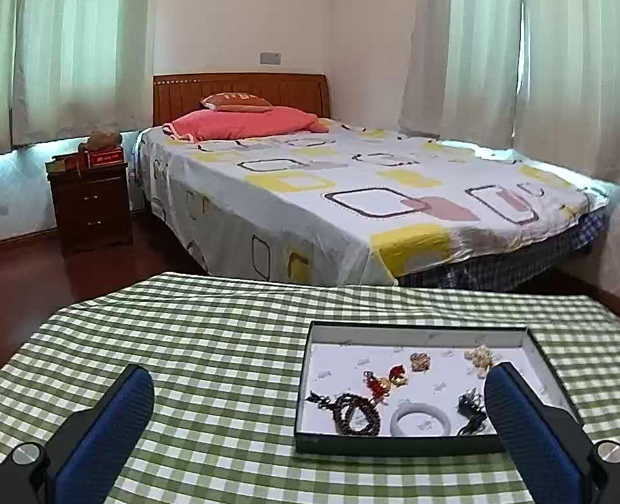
1. Tell me the distance from the viewpoint to point <433, 107>.
7.1 feet.
2. Let me know the depth of point <408, 331>.
1.8 feet.
3. What's the range from the camera to point <415, 229>?
2.8 feet.
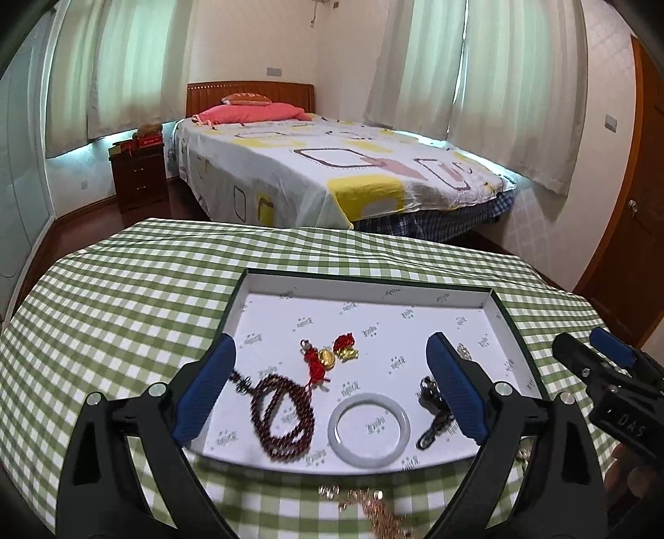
4. Tell me the distance from the viewpoint to point <541, 209>.
3.9 feet.
5. Let me know the depth of point <358, 244>.
1.5 feet.
6. What's the range from the camera to point <431, 264>?
1.5 feet.
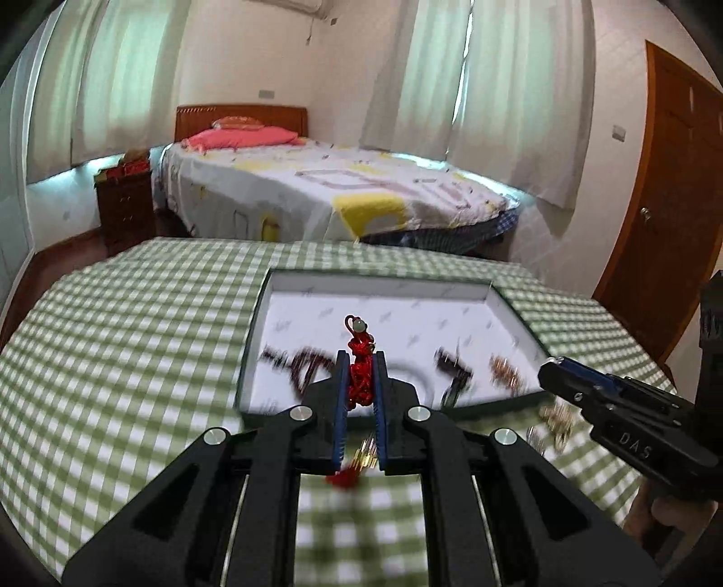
7. Tell me the distance from the viewpoint to point <406, 144>.
5.9 feet.
8. Let me know the depth of point <575, 187>.
3.9 feet.
9. What's the range from the camera to point <464, 352>?
1.0 feet.
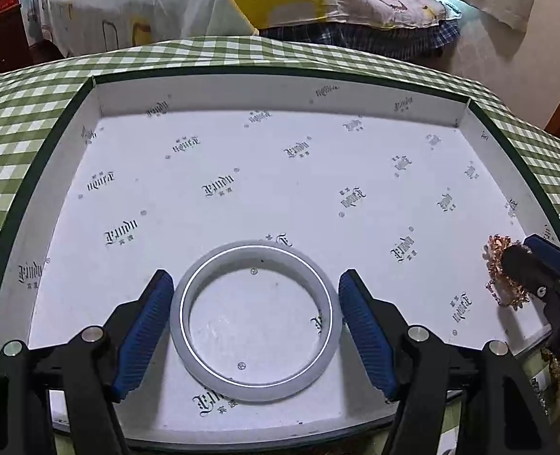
10. Tell me the distance from the viewpoint to point <400, 11>.
2.2 feet.
11. Let me know the depth of point <246, 361>.
0.4 feet.
12. What's the range from the camera to point <448, 256>?
0.5 feet.
